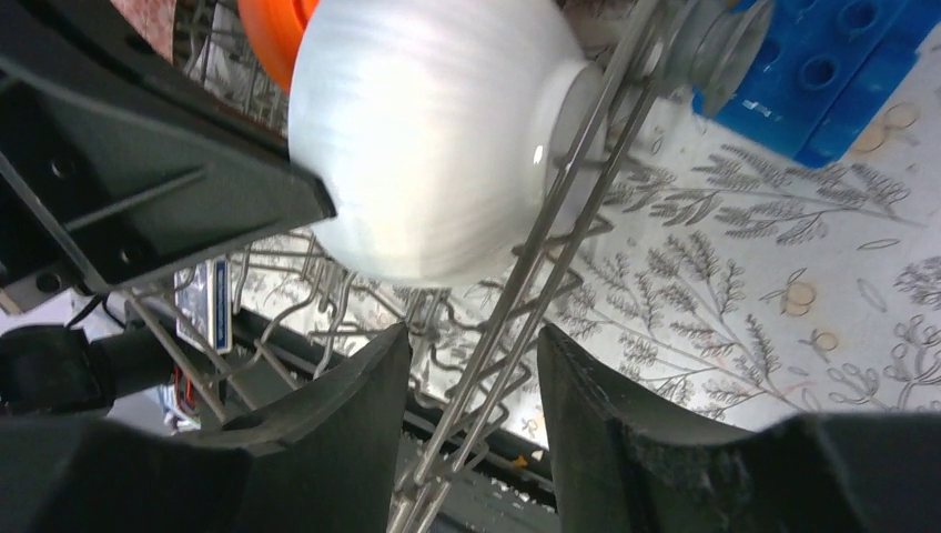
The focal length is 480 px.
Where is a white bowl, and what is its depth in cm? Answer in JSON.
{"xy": [445, 88], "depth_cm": 12.3}
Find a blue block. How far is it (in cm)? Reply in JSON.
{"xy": [838, 56], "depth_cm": 13.9}
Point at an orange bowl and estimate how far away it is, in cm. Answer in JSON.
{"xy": [275, 38], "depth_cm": 20.6}
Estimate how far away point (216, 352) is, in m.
0.429
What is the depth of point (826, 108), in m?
0.143
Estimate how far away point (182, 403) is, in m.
0.518
